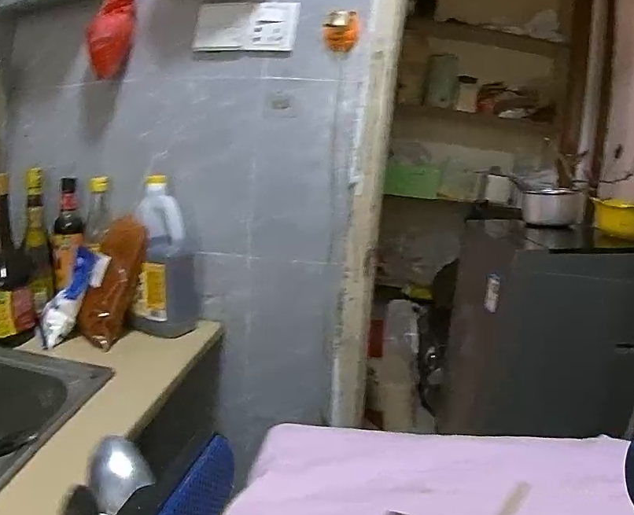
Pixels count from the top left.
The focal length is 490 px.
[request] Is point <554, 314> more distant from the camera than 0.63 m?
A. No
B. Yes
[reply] B
